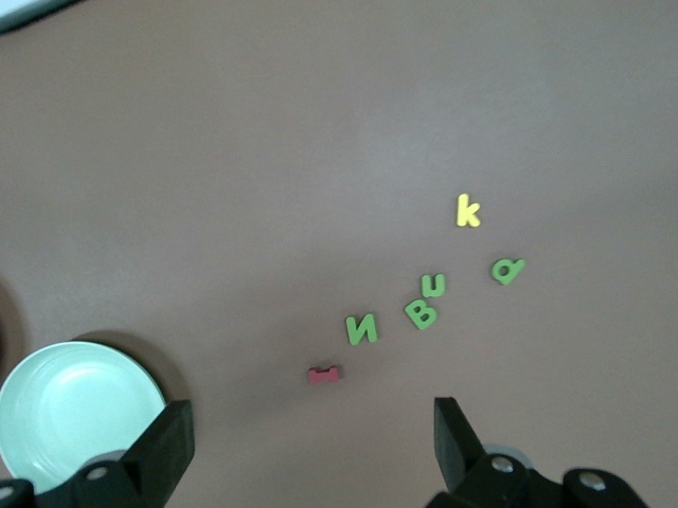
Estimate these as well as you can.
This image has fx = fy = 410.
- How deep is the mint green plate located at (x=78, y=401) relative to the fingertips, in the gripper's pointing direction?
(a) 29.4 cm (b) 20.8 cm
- (a) 29.4 cm
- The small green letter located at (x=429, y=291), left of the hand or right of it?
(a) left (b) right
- (b) right
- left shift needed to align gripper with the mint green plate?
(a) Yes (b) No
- (a) Yes
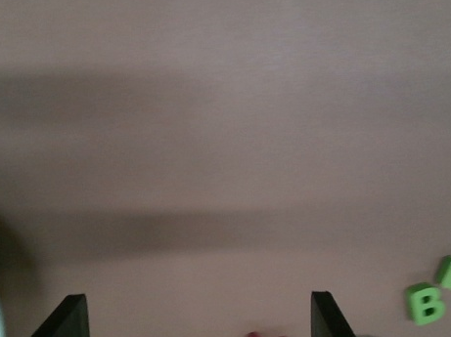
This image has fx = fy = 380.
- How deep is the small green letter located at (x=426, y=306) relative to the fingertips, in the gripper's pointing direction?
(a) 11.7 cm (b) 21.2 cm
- (a) 11.7 cm
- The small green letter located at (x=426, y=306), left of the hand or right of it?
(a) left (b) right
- (b) right
